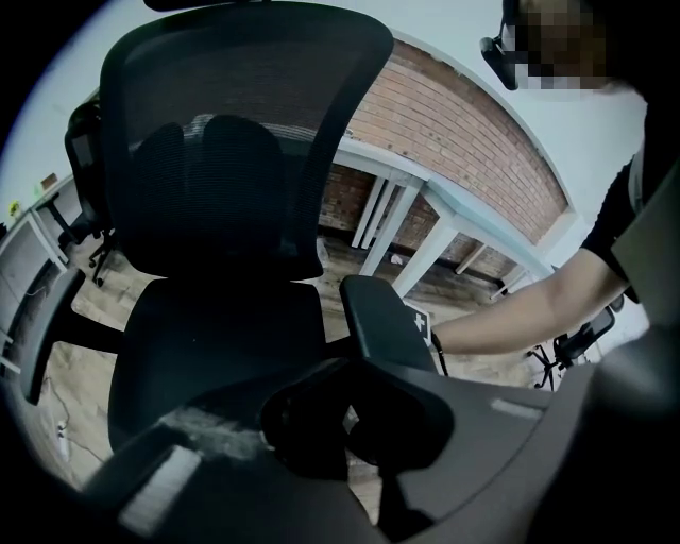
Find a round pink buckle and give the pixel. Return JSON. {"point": null}
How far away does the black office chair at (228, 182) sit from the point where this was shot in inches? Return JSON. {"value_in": 7.5}
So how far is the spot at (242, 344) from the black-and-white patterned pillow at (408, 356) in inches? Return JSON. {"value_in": null}
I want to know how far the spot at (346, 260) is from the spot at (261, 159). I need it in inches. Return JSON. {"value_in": 39.3}
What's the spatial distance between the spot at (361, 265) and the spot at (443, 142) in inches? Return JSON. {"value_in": 39.5}
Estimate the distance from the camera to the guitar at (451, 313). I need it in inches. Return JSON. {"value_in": null}
